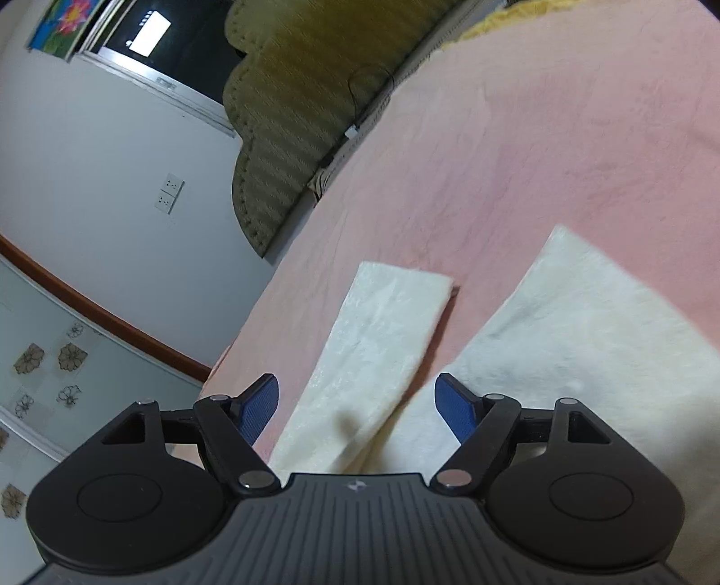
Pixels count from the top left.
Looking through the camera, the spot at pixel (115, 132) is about 109cm away.
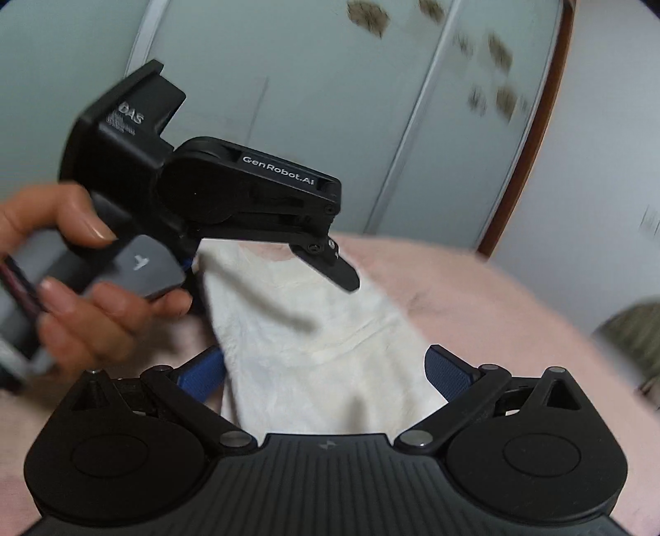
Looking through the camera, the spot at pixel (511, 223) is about 146cm away.
